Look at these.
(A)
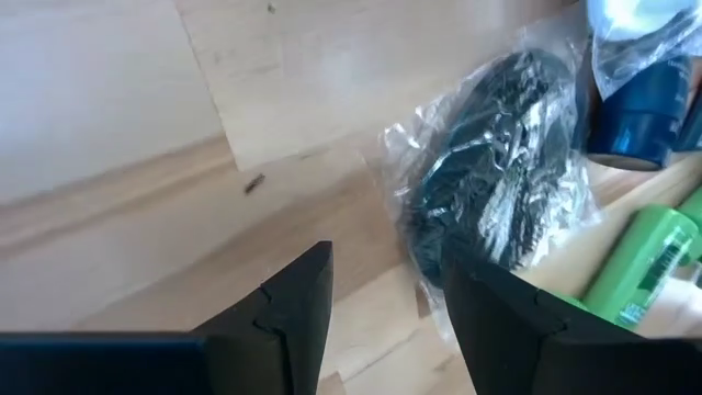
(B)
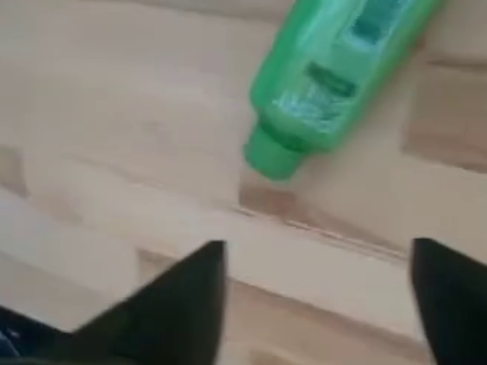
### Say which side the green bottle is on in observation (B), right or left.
Right.

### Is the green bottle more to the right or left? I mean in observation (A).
Right.

